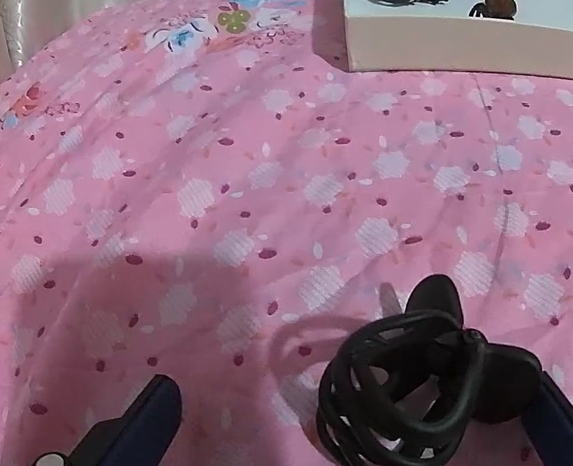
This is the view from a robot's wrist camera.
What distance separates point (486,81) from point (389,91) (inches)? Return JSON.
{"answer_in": 2.2}

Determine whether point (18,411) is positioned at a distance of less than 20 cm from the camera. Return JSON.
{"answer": true}

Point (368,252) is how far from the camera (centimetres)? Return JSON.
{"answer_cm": 14.2}

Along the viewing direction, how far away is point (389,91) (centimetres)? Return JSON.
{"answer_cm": 19.9}

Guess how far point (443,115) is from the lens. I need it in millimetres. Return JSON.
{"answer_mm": 182}

